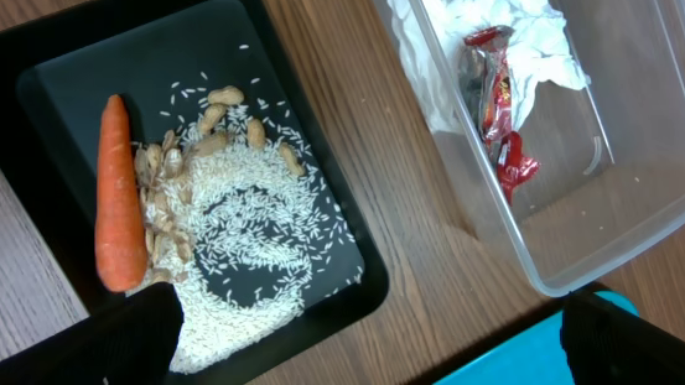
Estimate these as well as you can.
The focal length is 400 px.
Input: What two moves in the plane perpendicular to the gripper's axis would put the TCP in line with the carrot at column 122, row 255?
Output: left: 16.9 cm / down: 10.1 cm
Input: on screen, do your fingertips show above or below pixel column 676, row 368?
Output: above
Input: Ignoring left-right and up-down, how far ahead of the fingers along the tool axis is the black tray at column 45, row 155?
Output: approximately 17.8 cm
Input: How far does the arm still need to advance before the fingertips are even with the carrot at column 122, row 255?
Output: approximately 14.2 cm
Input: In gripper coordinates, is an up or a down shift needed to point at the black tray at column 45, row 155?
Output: down
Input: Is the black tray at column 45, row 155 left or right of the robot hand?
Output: left
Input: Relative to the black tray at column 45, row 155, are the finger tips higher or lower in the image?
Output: lower
